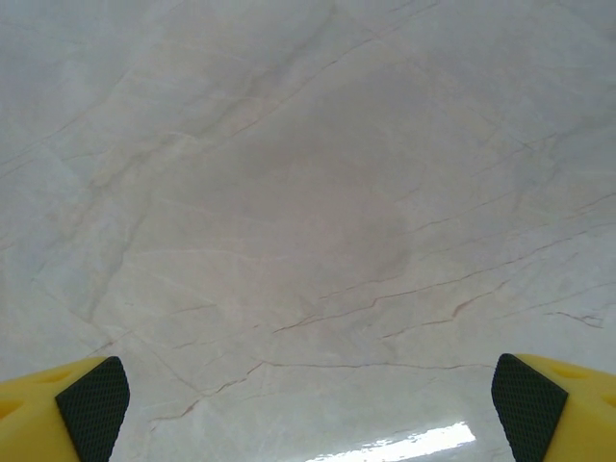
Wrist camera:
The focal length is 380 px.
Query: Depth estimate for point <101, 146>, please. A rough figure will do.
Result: Around 0.20 meters
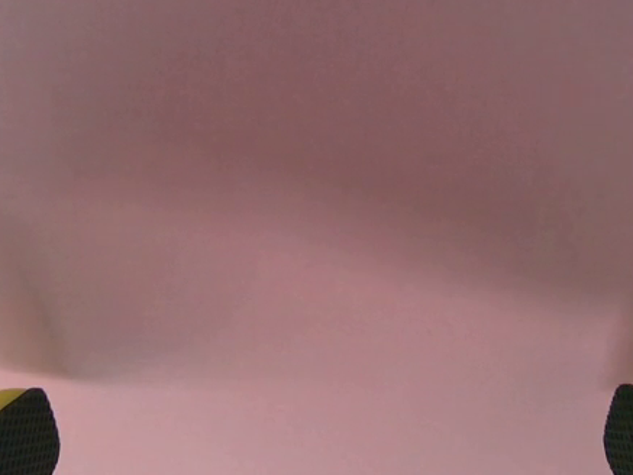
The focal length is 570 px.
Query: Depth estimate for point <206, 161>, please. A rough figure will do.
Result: Around 0.08 meters
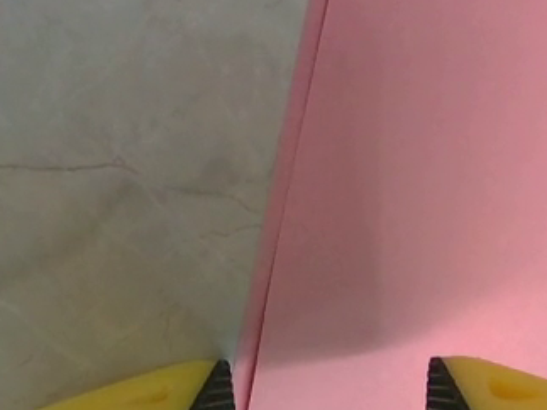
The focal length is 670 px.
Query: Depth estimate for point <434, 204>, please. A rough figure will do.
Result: Around 0.09 meters
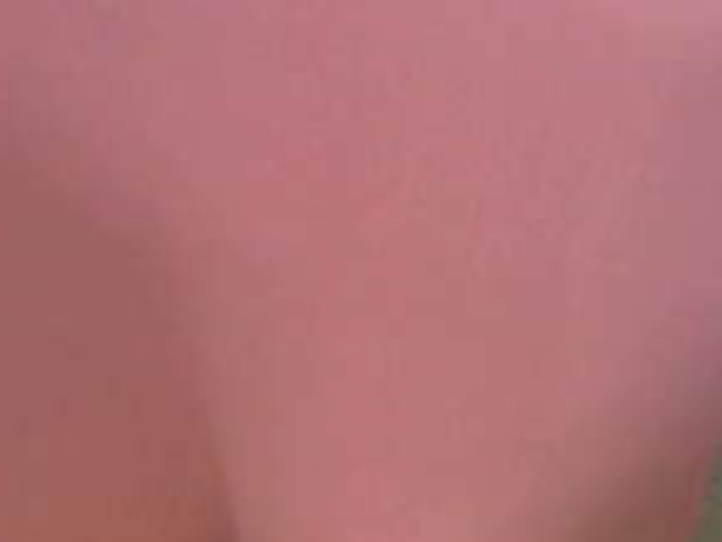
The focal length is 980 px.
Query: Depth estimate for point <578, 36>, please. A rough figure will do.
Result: Around 0.10 meters
